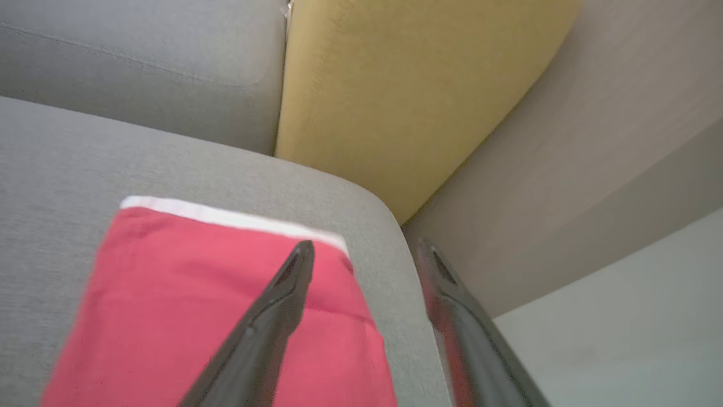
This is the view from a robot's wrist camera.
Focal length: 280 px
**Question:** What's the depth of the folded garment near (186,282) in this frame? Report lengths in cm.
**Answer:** The folded garment near (186,282) sits about 18.3 centimetres away.

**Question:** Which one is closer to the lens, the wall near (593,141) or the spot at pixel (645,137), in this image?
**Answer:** That's the spot at pixel (645,137).

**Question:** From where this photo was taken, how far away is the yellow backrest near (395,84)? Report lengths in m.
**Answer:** It's roughly 0.331 metres from the lens.

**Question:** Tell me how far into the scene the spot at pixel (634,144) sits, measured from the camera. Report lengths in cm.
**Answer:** About 29.0 centimetres from the camera.

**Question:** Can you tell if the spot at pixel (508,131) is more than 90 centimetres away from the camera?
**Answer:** no

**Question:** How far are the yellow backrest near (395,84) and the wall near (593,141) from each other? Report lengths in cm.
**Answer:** roughly 24.7 centimetres

